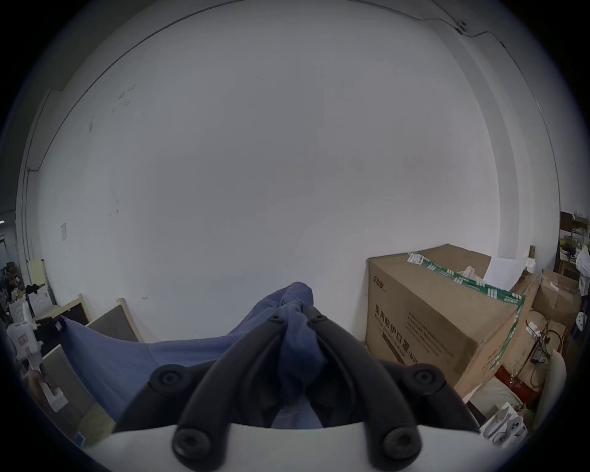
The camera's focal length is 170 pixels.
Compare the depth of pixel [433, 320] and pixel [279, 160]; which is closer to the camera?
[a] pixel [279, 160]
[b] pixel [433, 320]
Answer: b
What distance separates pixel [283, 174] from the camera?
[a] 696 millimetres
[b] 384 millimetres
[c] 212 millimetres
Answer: a
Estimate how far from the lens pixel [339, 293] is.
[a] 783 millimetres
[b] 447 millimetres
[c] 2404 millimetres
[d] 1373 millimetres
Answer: a
